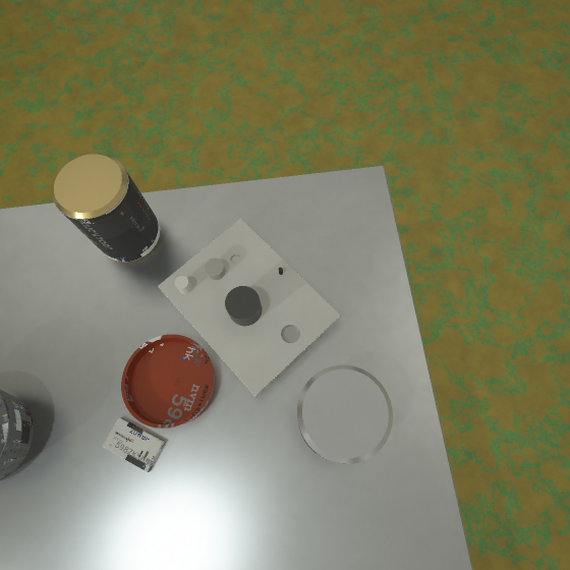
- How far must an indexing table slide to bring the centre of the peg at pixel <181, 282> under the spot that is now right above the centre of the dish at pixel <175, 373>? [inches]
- 4in
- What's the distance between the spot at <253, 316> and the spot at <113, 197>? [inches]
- 7in
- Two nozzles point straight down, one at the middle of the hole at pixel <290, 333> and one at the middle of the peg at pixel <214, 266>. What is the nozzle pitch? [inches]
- 4in
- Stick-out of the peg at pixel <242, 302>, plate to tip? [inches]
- 1in
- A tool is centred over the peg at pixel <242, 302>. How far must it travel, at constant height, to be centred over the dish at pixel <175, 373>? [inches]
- 4in
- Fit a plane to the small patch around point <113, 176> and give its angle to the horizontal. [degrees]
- 0°
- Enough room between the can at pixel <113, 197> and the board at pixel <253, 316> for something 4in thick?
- nope
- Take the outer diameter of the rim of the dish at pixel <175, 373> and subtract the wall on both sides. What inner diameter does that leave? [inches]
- 3in
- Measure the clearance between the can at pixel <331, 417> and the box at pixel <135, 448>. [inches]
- 5in
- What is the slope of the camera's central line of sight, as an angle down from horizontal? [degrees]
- 69°
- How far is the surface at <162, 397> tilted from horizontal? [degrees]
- 0°
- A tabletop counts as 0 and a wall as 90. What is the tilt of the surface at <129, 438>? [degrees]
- 0°
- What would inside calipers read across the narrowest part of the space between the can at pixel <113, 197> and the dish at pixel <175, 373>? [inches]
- 4in
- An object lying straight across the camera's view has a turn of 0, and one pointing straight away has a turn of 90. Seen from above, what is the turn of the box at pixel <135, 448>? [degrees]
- 26°
